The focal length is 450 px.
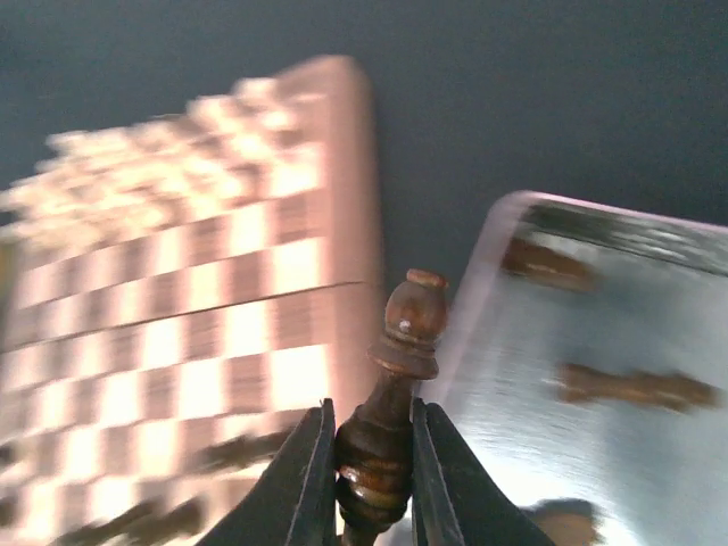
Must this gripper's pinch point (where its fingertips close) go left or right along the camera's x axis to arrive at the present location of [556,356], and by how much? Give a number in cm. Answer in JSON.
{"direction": "right", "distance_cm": 8.5}

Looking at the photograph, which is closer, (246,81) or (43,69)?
(246,81)

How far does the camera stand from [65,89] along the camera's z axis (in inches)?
16.96

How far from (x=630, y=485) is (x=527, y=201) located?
0.392ft

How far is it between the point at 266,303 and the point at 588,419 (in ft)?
0.53

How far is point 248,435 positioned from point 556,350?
152mm

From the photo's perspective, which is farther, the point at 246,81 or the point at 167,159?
the point at 246,81

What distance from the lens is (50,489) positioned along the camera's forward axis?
26.8cm

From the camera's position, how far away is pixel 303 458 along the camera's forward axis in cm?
6.7

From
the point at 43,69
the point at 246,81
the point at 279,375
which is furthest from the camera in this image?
the point at 43,69

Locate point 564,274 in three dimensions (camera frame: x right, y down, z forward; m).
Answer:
(0.086, 0.000, 0.187)

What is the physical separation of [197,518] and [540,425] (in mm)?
168

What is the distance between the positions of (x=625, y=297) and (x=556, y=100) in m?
0.11

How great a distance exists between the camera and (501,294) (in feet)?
0.70

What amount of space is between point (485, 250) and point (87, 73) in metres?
0.42

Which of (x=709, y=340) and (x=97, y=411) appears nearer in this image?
(x=709, y=340)

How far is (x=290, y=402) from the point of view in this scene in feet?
0.71

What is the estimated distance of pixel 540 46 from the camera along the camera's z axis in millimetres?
238

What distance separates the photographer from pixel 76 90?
421 millimetres

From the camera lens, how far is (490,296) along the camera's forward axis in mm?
215

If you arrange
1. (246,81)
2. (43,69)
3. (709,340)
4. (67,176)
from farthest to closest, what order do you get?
1. (43,69)
2. (246,81)
3. (67,176)
4. (709,340)

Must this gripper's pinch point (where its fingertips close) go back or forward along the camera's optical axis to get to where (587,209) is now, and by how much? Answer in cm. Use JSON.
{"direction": "forward", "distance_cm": 7.1}

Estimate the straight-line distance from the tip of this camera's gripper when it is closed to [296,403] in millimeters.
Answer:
128

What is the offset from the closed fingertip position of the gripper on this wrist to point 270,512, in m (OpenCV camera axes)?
(-0.014, -0.004, -0.041)

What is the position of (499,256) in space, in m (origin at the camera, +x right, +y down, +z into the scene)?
(0.065, -0.008, 0.205)

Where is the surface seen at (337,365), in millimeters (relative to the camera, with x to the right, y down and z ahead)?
(-10, 43, 212)

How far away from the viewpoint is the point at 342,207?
233mm
